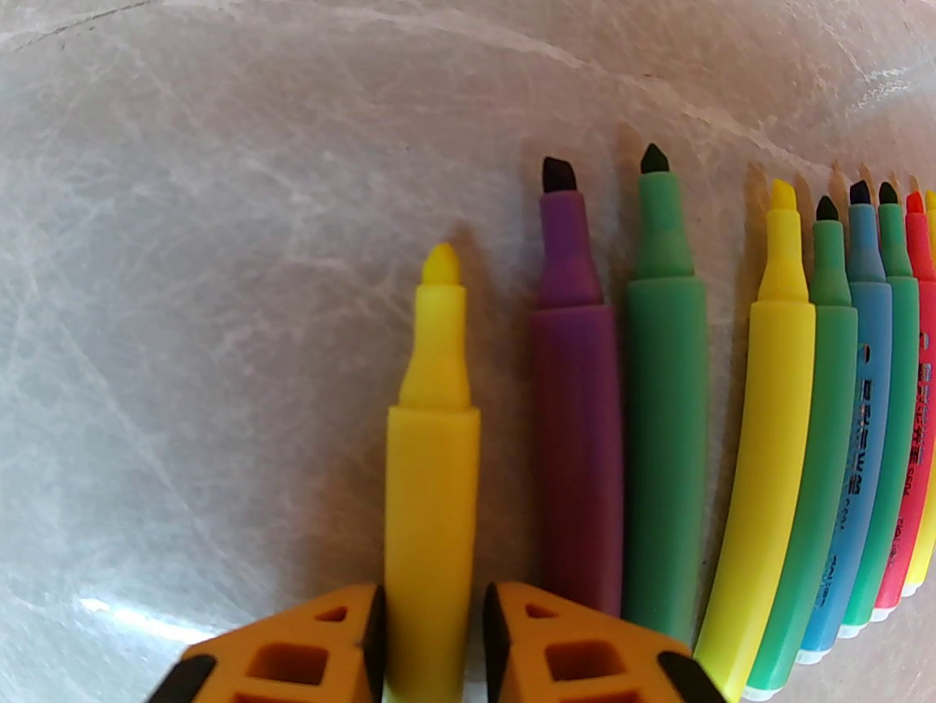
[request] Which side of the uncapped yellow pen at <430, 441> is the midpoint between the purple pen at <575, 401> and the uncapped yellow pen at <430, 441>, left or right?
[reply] Right
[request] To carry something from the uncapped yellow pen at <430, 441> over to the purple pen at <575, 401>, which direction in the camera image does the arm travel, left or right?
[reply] Right
